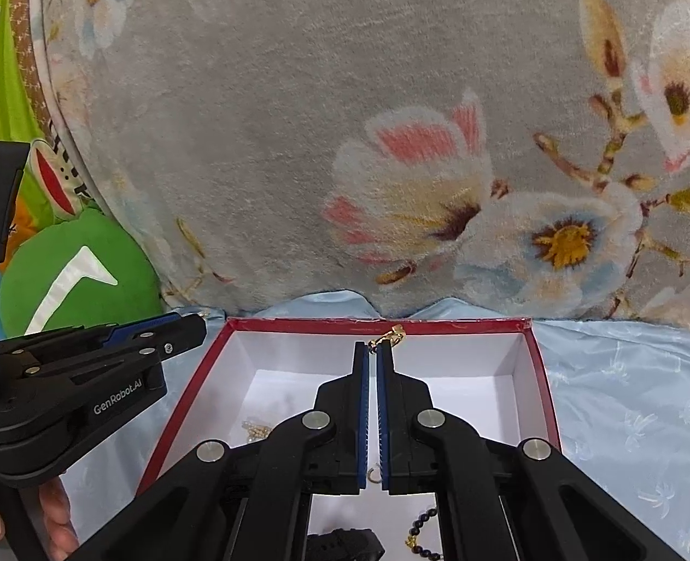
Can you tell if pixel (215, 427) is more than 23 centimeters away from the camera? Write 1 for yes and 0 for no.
1
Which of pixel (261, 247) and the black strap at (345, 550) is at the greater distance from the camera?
pixel (261, 247)
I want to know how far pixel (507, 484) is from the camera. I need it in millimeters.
roughly 61 millimeters
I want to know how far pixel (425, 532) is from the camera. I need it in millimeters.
roughly 229 millimeters
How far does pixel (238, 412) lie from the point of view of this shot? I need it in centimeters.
roughly 37.4 centimeters
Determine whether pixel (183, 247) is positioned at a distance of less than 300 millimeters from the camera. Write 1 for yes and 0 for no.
0
